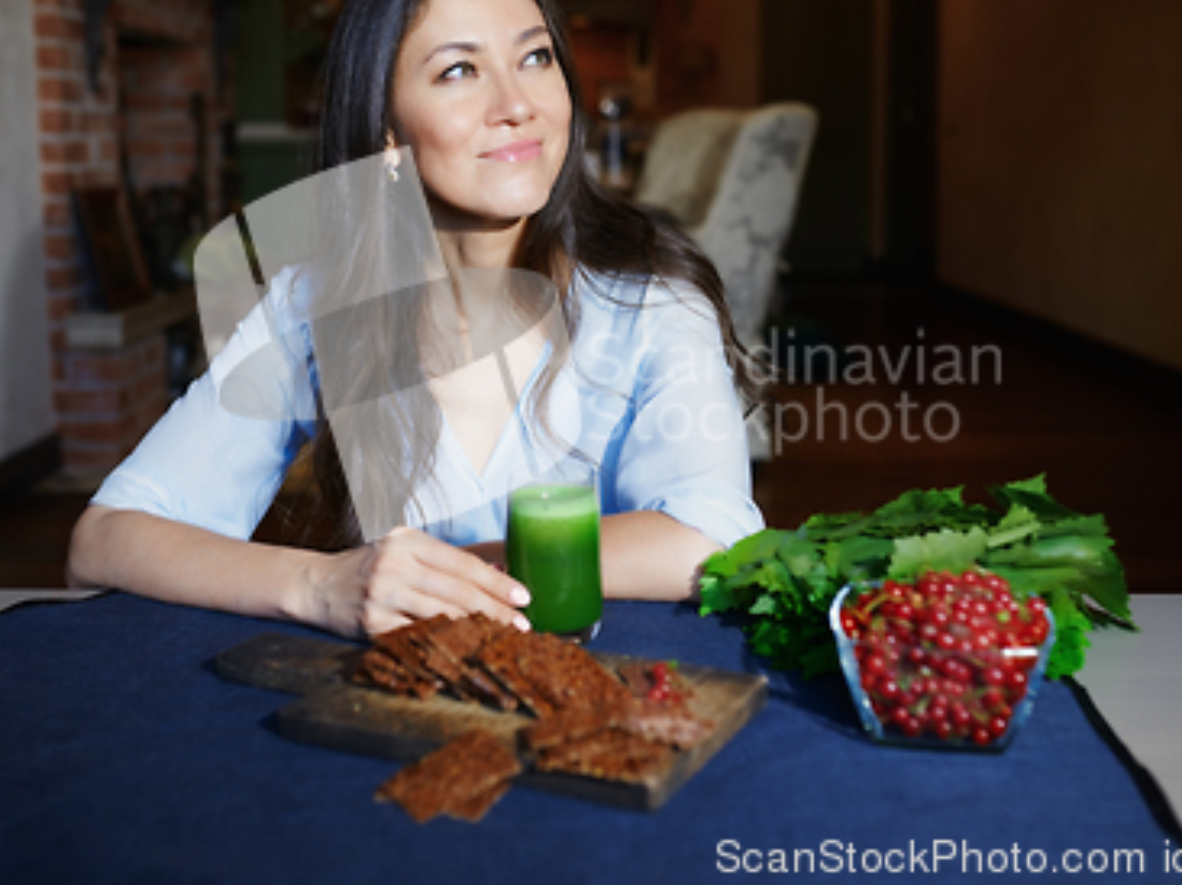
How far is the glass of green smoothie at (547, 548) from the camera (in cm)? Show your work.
Endpoints: (577, 453), (584, 643)
Physical size: about 13.8 cm
Apparent size = sqrt((584 - 577)^2 + (643 - 453)^2) = 190 px
Focal length: about 1340 px
Distance = focal length * physical size / apparent size = 1340 * 13.8 / 190 = 97.3 cm
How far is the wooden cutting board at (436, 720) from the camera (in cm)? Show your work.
Endpoints: (212, 661), (760, 707)
Physical size: about 32.8 cm
Apparent size = sqrt((760 - 212)^2 + (707 - 661)^2) = 550 px
Distance = focal length * physical size / apparent size = 1340 * 32.8 / 550 = 79.9 cm
